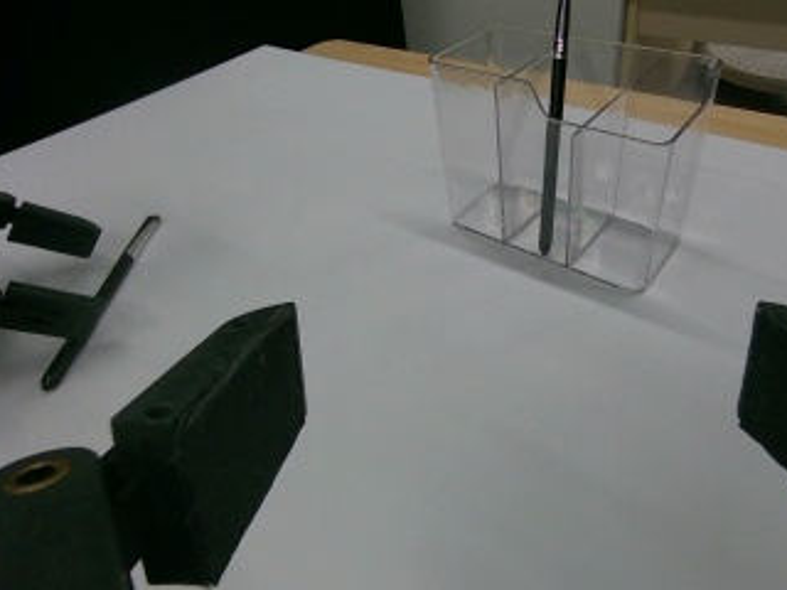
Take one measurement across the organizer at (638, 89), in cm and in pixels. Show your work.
Physical size ≈ 11.2 cm
Edge pixels: (531, 251), (581, 41)
Apparent size = √((581 − 531)² + (251 − 41)²) = 216 px
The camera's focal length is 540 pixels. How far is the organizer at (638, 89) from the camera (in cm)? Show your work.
Depth = focal length × physical size ÷ apparent size = 540 × 11.2 ÷ 216 = 28.0 cm
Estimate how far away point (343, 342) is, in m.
0.268
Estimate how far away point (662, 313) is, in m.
0.265
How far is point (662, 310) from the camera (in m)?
0.266
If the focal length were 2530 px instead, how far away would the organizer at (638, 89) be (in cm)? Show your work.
Depth = focal length × physical size ÷ apparent size = 2530 × 11.2 ÷ 216 = 131.2 cm
